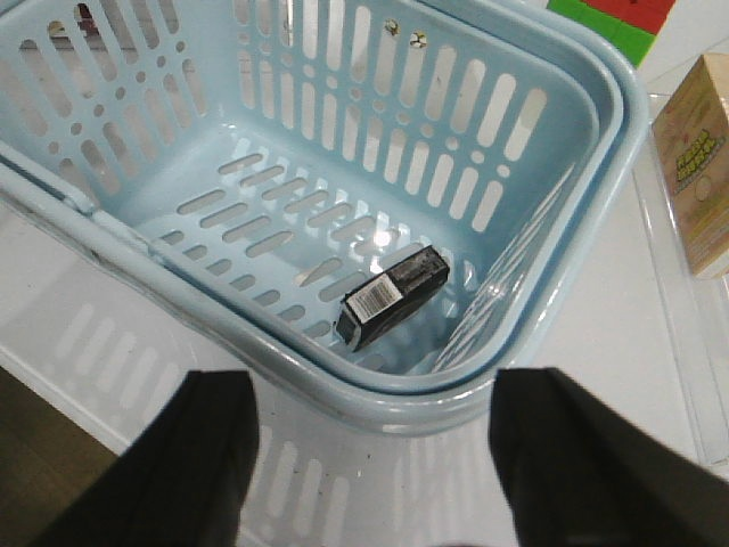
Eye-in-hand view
the point at x=355, y=40 range from camera ... 13.8 inches
the point at x=162, y=398 range from camera ... 14.4 inches
range to the point at x=98, y=234 ... 8.2 inches
